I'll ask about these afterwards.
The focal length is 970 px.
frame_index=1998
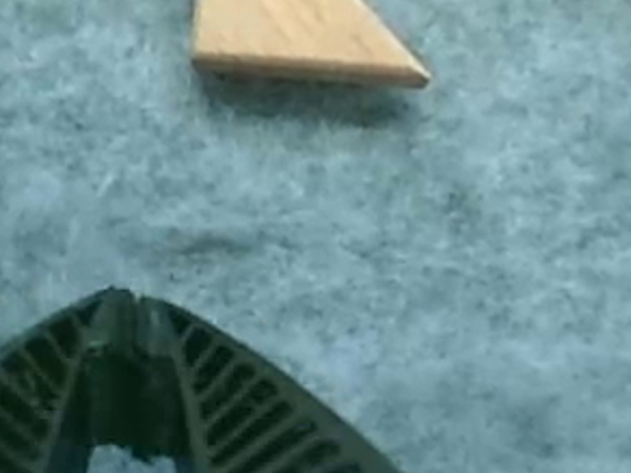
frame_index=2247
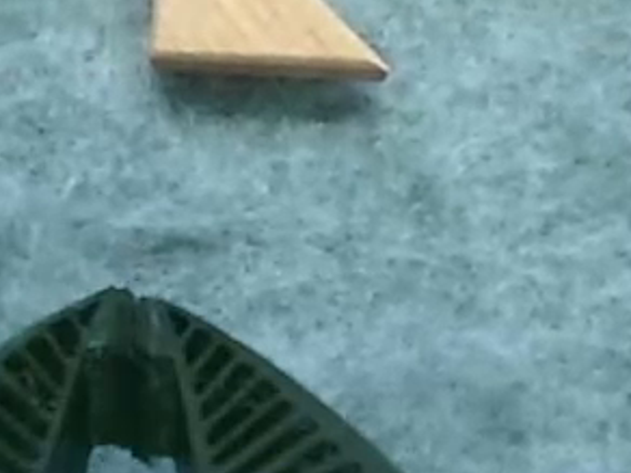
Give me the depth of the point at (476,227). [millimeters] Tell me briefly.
Roughly 151 mm.
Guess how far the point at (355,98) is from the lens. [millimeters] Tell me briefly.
Roughly 151 mm from the viewpoint.
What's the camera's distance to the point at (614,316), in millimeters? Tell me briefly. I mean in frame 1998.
Looks like 152 mm.
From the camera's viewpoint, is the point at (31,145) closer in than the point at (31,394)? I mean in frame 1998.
No
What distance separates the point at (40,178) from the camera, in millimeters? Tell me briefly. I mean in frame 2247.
144 mm or so.
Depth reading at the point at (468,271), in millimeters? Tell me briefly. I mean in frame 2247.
Estimated at 150 mm.
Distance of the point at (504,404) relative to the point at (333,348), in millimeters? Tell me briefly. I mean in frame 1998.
Roughly 26 mm in a straight line.
